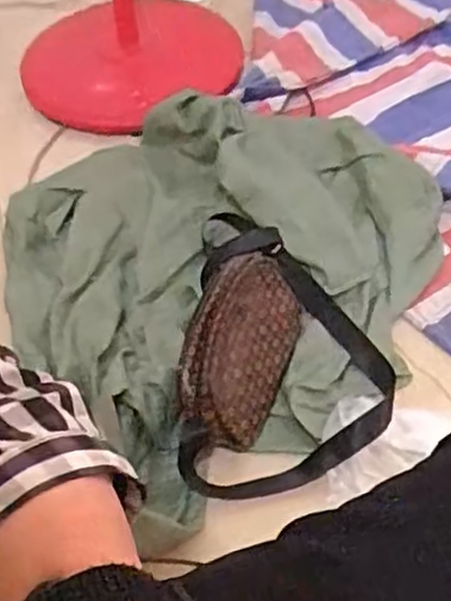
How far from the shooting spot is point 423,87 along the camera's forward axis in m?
1.308

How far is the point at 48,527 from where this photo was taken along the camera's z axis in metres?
0.251

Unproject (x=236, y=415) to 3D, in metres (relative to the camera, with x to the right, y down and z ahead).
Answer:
(0.013, 0.139, 0.876)

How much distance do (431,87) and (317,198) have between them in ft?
1.122

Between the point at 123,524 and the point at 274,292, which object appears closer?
the point at 123,524

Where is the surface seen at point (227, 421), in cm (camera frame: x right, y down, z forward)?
(0.3, 14.5, 87.2)

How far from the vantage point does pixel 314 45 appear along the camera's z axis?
4.759 feet

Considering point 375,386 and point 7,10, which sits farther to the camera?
point 7,10

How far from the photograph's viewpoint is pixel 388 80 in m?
1.362

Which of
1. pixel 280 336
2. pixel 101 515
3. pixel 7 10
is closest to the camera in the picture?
pixel 101 515

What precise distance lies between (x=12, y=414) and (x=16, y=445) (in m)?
0.015

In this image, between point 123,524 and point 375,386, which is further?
point 375,386

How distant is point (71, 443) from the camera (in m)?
0.272

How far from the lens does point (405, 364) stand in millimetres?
951

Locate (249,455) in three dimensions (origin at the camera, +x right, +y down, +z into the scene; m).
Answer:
(0.029, 0.187, 0.880)

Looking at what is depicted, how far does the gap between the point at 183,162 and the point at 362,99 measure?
34.4 centimetres

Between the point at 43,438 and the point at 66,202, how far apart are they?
1.010 meters

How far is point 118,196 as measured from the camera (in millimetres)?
1251

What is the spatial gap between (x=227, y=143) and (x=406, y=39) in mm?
532

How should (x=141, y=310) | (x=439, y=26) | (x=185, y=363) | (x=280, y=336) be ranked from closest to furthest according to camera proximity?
(x=185, y=363), (x=280, y=336), (x=141, y=310), (x=439, y=26)

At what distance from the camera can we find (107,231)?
1.211 meters

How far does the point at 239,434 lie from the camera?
0.879 meters

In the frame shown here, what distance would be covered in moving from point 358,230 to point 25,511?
0.898 metres
